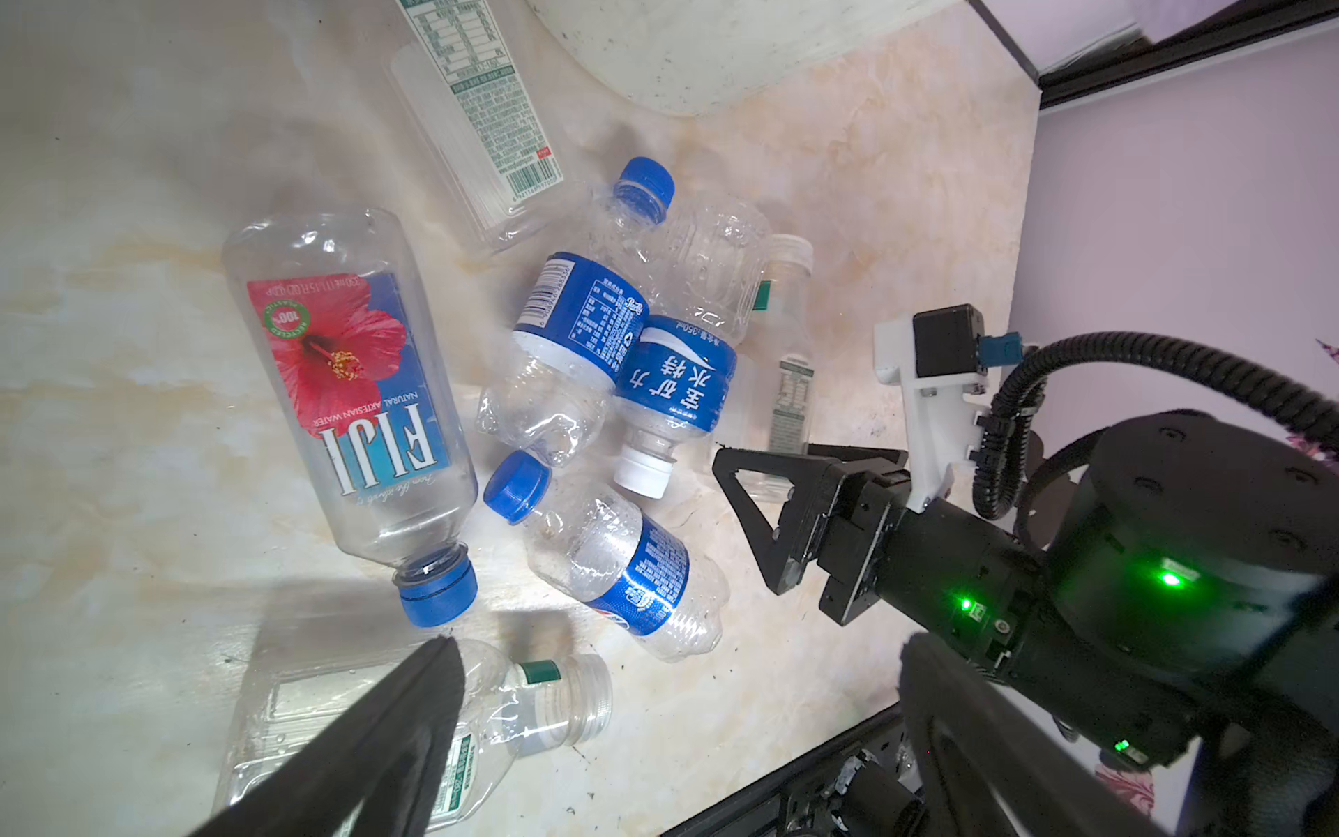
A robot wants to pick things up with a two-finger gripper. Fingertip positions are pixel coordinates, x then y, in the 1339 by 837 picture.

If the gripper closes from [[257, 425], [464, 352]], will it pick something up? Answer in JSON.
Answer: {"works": true}

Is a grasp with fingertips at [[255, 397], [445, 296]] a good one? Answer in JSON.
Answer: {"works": true}

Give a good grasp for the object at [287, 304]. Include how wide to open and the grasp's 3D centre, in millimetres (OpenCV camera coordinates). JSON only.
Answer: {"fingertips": [[271, 433], [460, 367]], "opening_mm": 73, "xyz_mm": [-129, -1, 199]}

